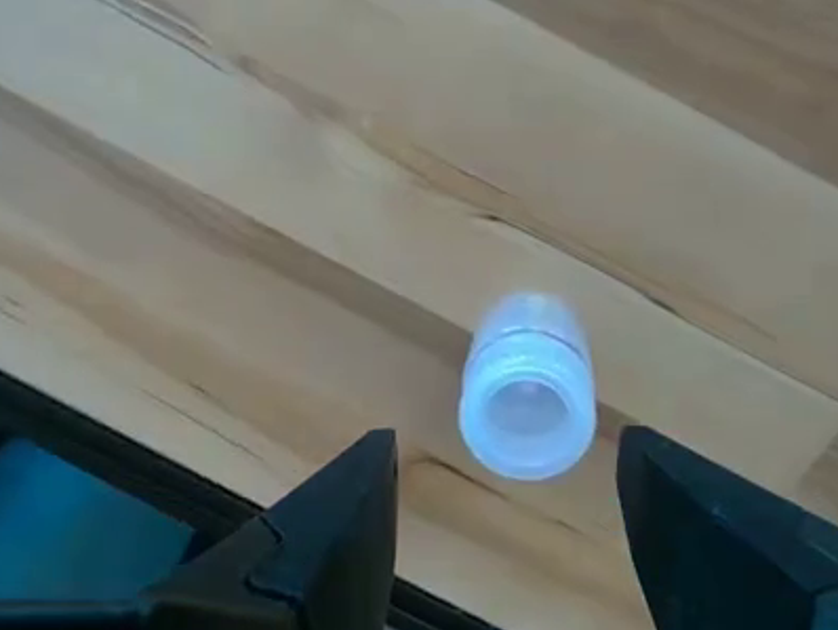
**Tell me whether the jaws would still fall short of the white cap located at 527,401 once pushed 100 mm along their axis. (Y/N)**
N.

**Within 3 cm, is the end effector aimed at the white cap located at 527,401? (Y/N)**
Y.

